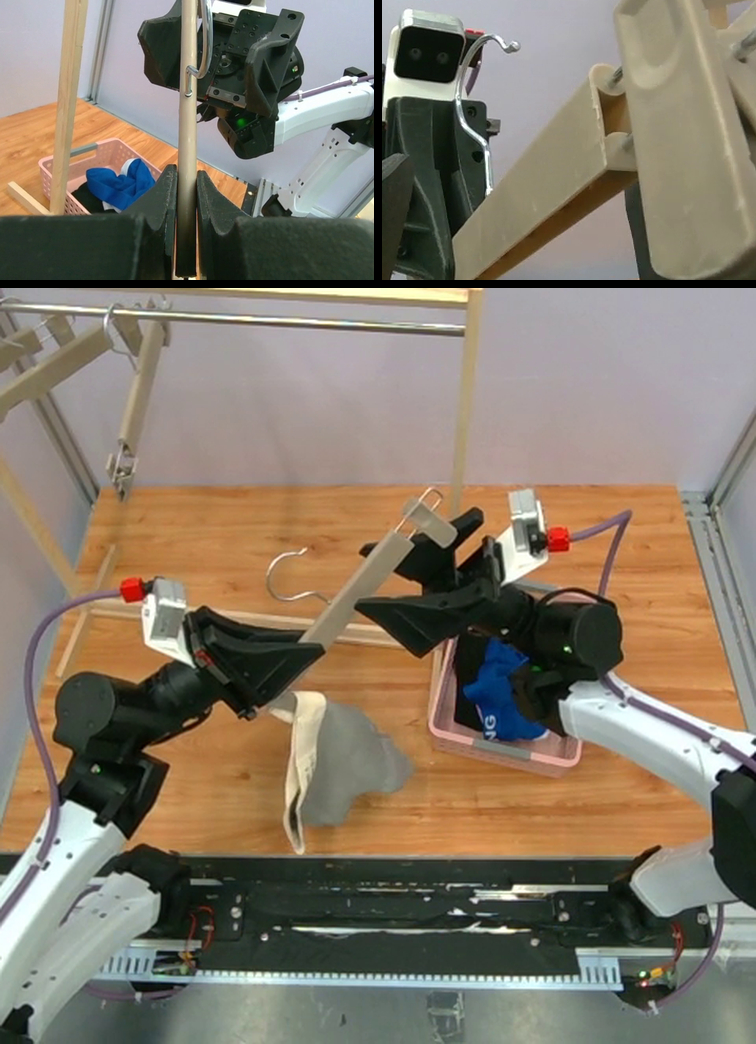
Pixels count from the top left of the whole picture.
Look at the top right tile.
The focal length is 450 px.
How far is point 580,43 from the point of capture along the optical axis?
0.696 m

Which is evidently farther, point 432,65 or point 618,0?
point 618,0

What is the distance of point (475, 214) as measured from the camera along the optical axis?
18.3 cm

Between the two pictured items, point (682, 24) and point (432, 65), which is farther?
point (432, 65)

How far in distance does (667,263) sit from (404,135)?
21.9cm

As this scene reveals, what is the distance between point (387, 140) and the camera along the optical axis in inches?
10.60

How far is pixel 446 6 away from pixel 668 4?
25.38 inches

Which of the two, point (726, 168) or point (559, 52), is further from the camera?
point (559, 52)

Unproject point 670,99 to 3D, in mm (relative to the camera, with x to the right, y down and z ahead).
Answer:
(16, -7, 74)

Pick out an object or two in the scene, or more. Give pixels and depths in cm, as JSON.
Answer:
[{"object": "end clip", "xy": [693, 131], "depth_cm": 6.7}]

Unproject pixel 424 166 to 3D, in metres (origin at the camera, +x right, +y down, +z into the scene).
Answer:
(-0.081, 0.014, 0.248)

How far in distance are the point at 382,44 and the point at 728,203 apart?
0.706 metres

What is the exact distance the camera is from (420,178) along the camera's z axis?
9.48 inches

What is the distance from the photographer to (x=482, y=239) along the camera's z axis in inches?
6.80

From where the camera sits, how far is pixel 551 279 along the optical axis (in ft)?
2.683

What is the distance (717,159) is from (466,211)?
0.192m

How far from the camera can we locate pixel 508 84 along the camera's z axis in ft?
2.324

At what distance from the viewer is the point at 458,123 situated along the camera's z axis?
0.277m
